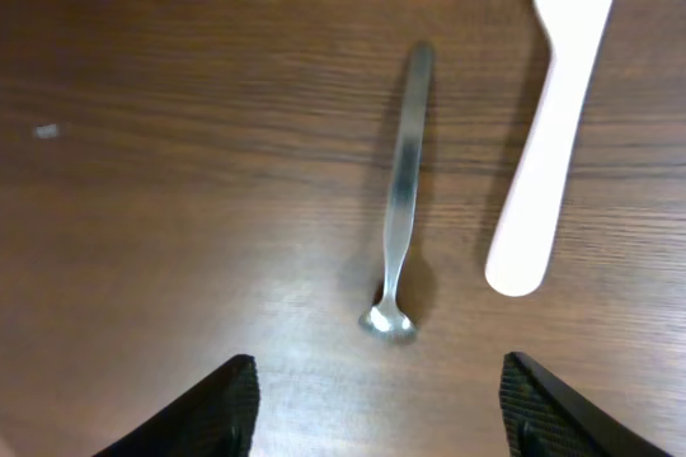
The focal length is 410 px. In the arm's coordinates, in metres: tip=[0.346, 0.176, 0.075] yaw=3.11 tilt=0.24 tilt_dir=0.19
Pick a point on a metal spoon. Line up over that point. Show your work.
Metal spoon: pixel (385, 321)
Where the gripper would land: (428, 214)
Gap right in the image ≈ -0.016 m
Gap up in the image ≈ -0.058 m
Image right, in the arm's axes = (cos(yaw), sin(yaw)) = (cos(3.11), sin(3.11)) = (-1.000, 0.032)
Image up, in the arm's axes = (-sin(yaw), cos(yaw)) = (-0.032, -1.000)
Move = gap right · image right + gap up · image up = -0.016 · (-1.000, 0.032) + (-0.058) · (-0.032, -1.000) = (0.018, 0.057) m
New position = tip + move = (0.346, 0.176) + (0.018, 0.057) = (0.364, 0.233) m
Distance to move = √(0.018² + 0.057²) = 0.060 m
Already lined up (within 0.02 m)? 0.060 ≥ 0.02, so no
